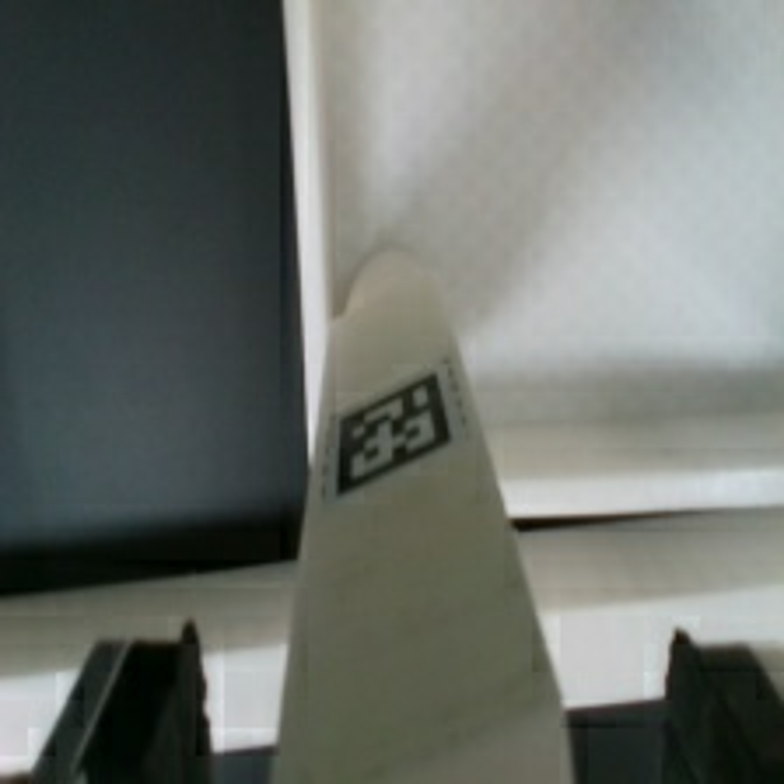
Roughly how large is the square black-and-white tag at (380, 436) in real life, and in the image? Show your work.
Real size: about 2.2 cm
Edge pixels: (337, 458), (443, 405)
Size in pixels = sqrt((443 - 337)^2 + (458 - 405)^2) = 119 px
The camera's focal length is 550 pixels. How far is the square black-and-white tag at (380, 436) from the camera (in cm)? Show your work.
Depth = focal length * real size / size in pixels = 550 * 2.2 / 119 = 10.2 cm
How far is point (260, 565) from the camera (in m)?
0.20
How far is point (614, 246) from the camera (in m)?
0.18
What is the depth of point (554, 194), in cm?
17.6
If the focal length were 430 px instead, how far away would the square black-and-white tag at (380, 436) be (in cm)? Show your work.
Depth = focal length * real size / size in pixels = 430 * 2.2 / 119 = 7.9 cm
